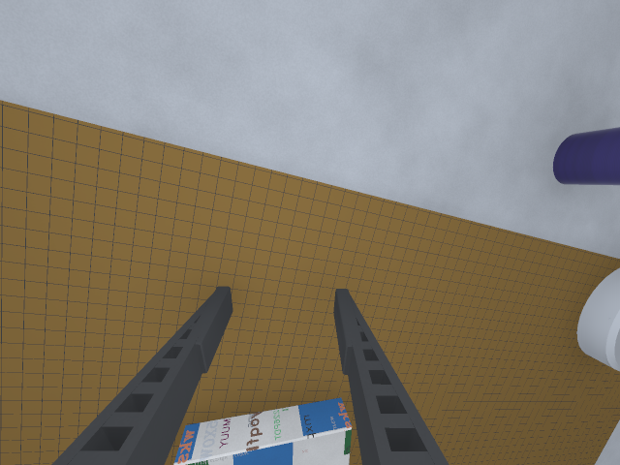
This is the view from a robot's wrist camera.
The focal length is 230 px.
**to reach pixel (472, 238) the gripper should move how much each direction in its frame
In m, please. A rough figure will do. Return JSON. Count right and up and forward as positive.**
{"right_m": 0.12, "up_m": 0.02, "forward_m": 0.04}

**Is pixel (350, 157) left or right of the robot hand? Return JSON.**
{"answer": "right"}

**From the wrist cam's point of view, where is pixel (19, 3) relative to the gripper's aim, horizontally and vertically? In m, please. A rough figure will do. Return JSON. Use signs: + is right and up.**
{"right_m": -0.09, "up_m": 0.13}

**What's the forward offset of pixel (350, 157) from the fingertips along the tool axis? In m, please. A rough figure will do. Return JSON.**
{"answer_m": 0.03}

